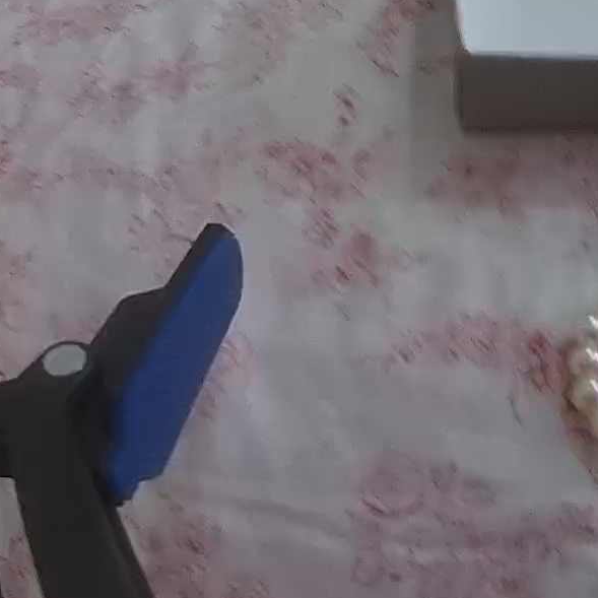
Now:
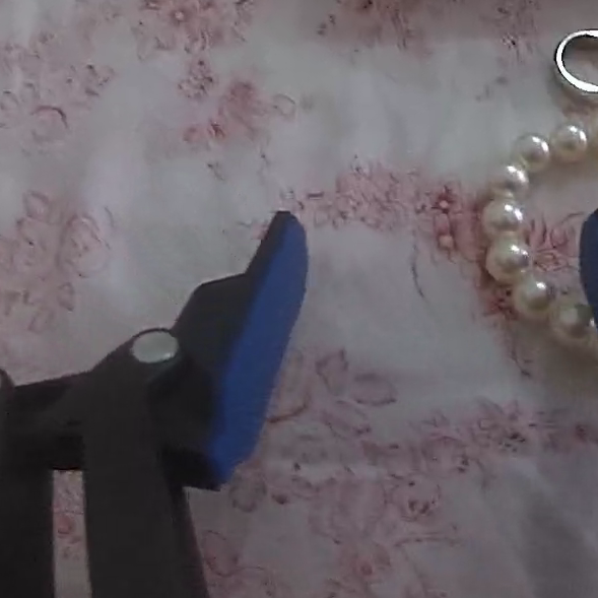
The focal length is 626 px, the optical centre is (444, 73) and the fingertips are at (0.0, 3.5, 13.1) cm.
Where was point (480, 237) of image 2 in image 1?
[566, 375]
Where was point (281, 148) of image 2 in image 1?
[400, 296]
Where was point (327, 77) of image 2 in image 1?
[438, 235]
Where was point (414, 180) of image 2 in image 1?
[512, 327]
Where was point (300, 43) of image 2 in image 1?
[412, 202]
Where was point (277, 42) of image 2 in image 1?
[392, 199]
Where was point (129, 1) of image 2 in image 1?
[251, 146]
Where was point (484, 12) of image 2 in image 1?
[571, 183]
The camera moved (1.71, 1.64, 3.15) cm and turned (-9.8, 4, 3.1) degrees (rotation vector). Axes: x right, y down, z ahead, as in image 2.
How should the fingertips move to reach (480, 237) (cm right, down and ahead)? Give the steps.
Same point in image 1: (566, 375)
Lens distortion: too large to triangulate
Estimated depth: about 13.2 cm
Right of the camera = (x - centre x) * depth / focal length = (480 - 444) * 13.2 / 626 = 0.8 cm
Down from the camera = (y - centre y) * depth / focal length = (237 - 73) * 13.2 / 626 = 3.5 cm
From the fingertips = (right, down, depth) - fingertips = (0.8, 3.5, 13.2) - (0.0, 3.5, 13.1) = (0.8, 0.0, 0.1) cm
Between the fingers? yes
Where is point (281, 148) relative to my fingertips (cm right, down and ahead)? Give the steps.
Same point in image 1: (400, 296)
Lens distortion: small
Corrected for the turn = (400, 296) rotated by (9.8, -4, -3.1) degrees = (368, 185)
Disparity in x = 368 - 281 = 87 px
Pixels from centre = 368 - 444 = -76 px
Depth = (focal length * move right - pixels from centre * move ahead) / disparity = (626 * 1.71 - (-76) * 3.15) / 87 = (1070.46 - (-239.4)) / 87 = 1309.86 / 87 = 15.1 cm
Right of the camera = (x - centre x) * depth / focal length = (281 - 444) * 15.1 / 626 = -3.9 cm
Down from the camera = (y - centre y) * depth / focal length = (148 - 73) * 15.1 / 626 = 1.8 cm
From the fingertips = (right, down, depth) - fingertips = (-3.9, 1.8, 15.1) - (0.0, 3.5, 13.1) = (-3.9, -1.7, 2.0) cm
Between the fingers? no
